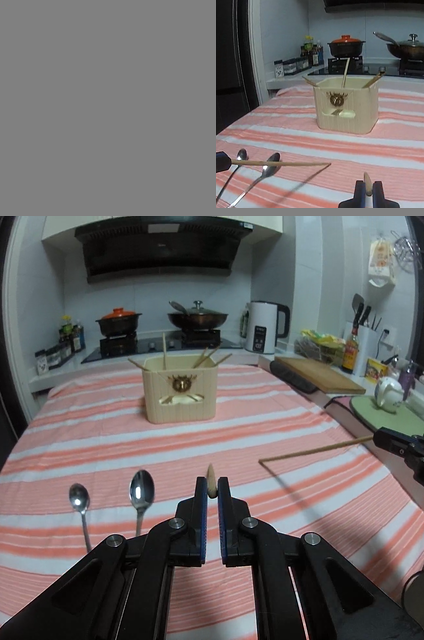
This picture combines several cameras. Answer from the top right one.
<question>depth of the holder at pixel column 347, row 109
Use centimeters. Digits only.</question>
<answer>45.3</answer>
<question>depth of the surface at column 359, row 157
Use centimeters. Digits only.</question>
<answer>36.9</answer>
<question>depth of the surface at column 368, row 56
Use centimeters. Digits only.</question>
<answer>133.2</answer>
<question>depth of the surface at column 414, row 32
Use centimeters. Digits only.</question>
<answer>110.3</answer>
